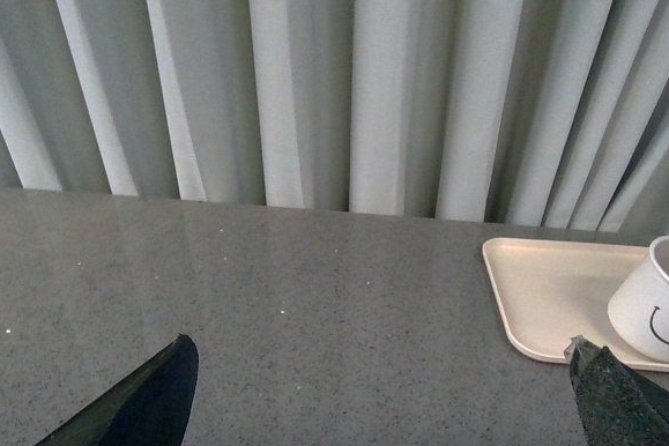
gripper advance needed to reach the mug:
26 cm
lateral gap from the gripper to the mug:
28 cm to the right
